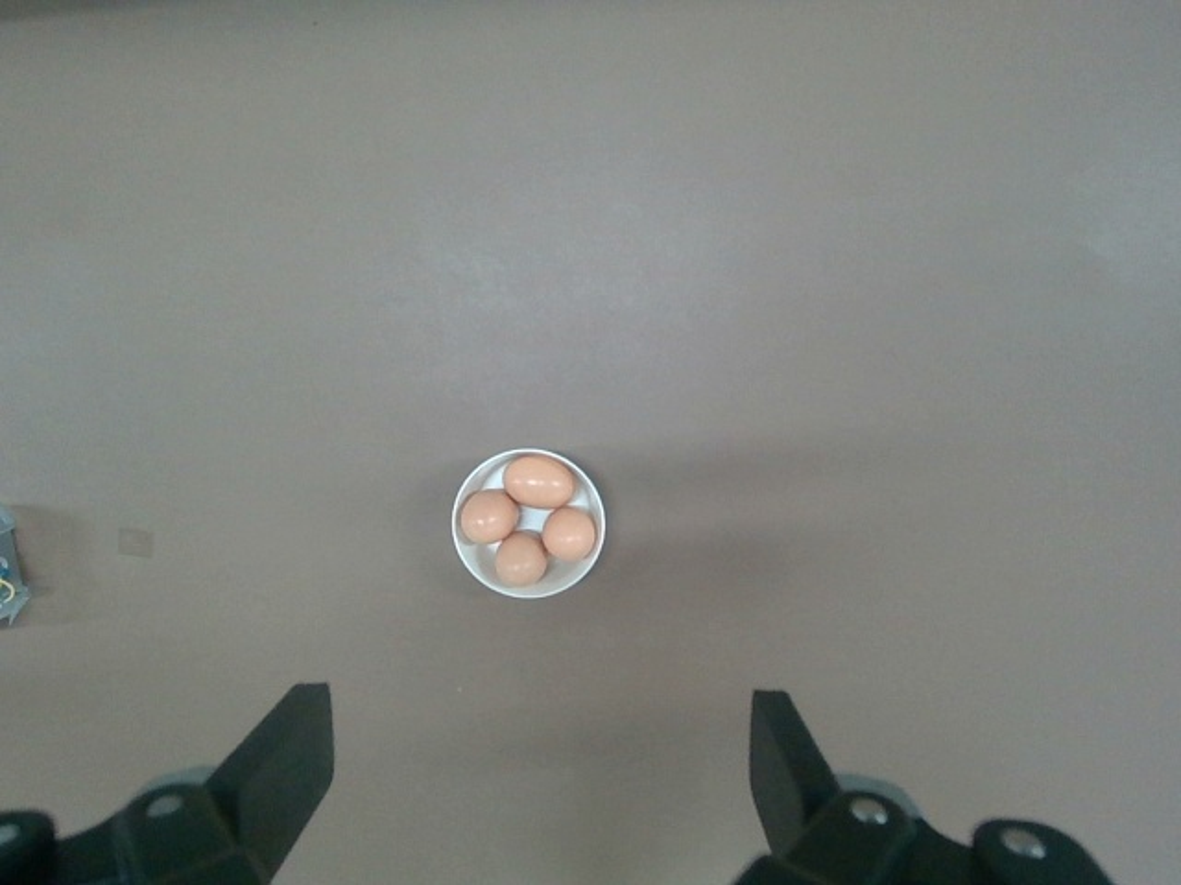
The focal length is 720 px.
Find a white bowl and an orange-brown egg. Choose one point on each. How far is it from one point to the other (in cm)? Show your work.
White bowl: pixel (477, 557), depth ≈ 56.7 cm
Orange-brown egg: pixel (523, 561), depth ≈ 55.1 cm
Offset across the image ≈ 3.8 cm
Depth offset = 56.7 − 55.1 = 1.6 cm
Distance = √(offset across the image² + depth offset²) = √(3.8² + 1.6²) = 4.1 cm
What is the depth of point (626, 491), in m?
0.600
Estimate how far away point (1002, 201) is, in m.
0.572
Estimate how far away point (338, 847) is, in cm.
63.9
